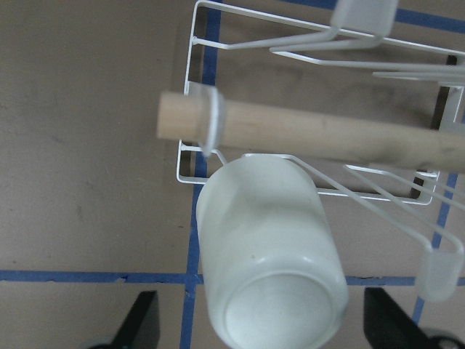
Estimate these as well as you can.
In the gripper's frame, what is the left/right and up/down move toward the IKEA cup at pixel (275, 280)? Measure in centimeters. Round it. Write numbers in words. Right: zero centimetres, up: two centimetres
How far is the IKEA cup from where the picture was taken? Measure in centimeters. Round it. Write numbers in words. Thirteen centimetres
